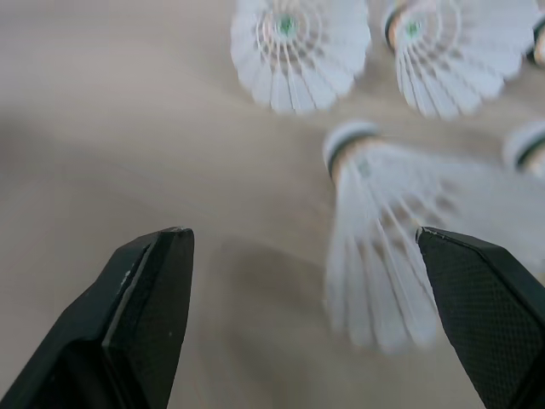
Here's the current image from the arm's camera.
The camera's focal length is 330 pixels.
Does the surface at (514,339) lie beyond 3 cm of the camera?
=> Yes.
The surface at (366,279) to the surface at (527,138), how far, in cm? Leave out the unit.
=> 10.7
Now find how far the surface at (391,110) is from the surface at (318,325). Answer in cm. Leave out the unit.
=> 11.1
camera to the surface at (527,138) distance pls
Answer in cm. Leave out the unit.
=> 14.5
